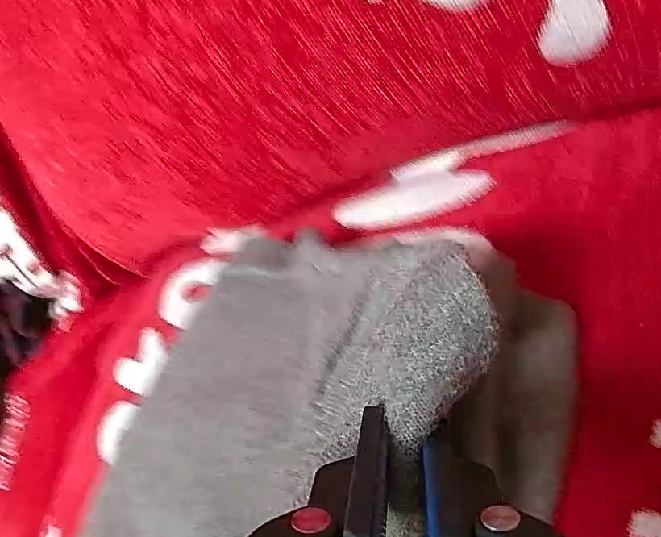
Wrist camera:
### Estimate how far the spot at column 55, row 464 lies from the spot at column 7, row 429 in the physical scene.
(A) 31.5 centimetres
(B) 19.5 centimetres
A

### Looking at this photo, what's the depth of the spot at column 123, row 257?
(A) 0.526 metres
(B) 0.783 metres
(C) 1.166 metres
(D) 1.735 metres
A

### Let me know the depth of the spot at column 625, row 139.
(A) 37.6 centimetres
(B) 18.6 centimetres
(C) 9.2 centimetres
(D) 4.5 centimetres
B

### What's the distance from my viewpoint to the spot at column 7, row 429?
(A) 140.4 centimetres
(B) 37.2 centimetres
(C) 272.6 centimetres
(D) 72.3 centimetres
D

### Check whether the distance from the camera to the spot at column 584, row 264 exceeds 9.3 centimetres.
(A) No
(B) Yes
B

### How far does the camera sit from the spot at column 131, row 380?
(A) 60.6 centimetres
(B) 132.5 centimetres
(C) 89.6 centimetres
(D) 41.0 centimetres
D

